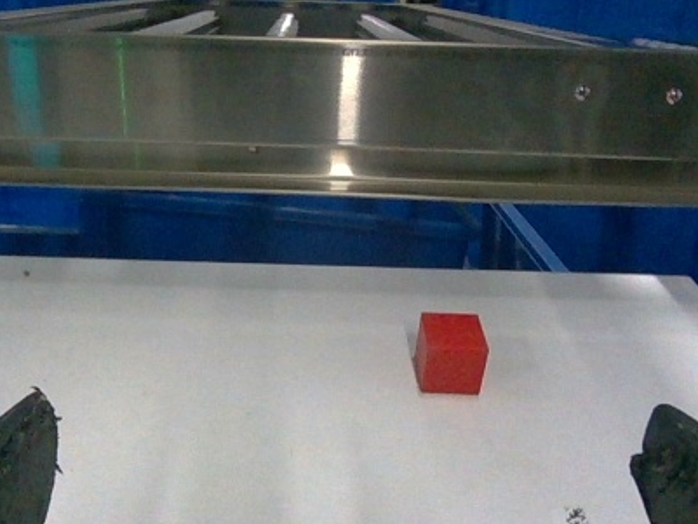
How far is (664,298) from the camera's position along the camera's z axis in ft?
1.76

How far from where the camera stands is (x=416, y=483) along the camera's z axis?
361 mm

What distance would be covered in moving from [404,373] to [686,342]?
20.0 centimetres

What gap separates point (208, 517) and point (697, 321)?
369 millimetres

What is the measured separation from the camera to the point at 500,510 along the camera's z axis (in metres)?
0.35

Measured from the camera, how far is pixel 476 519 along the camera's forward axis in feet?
1.13

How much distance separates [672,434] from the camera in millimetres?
98

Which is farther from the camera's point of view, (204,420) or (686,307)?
(686,307)

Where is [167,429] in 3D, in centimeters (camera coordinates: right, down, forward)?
(-10.0, 9.3, 37.9)

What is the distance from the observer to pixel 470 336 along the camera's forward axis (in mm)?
416

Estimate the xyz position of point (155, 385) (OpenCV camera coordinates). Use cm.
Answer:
(-11.5, 7.4, 40.9)

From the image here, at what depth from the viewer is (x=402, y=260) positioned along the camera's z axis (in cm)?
82.8

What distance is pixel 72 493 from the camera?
0.34 m

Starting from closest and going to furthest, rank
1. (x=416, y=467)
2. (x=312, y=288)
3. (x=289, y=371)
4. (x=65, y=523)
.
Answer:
(x=65, y=523) < (x=416, y=467) < (x=289, y=371) < (x=312, y=288)

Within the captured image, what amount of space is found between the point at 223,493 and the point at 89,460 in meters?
0.07

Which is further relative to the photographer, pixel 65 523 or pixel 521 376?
pixel 521 376

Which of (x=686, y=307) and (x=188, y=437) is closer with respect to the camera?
(x=188, y=437)

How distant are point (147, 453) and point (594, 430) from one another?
248 millimetres

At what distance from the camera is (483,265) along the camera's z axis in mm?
846

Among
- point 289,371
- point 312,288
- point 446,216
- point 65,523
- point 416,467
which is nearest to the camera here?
point 65,523

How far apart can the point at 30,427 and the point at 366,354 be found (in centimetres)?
36.5

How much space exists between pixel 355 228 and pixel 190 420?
17.69 inches

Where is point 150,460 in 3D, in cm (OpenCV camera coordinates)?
(-10.4, 10.5, 35.8)
